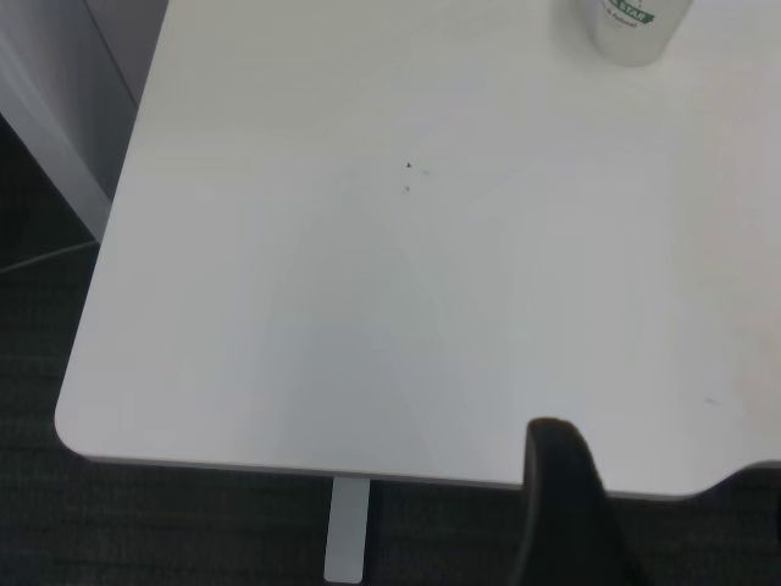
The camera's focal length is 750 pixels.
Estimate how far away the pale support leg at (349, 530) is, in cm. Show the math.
True span: about 6.5 cm
Edge pixels: (328, 529), (365, 532)
Span in pixels = sqrt((365 - 328)^2 + (532 - 529)^2) = 37 px
Distance = focal length * true span / span in pixels = 750 * 6.5 / 37 = 131.8 cm
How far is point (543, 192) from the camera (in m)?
0.562
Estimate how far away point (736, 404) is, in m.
0.486
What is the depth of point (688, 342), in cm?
50.5
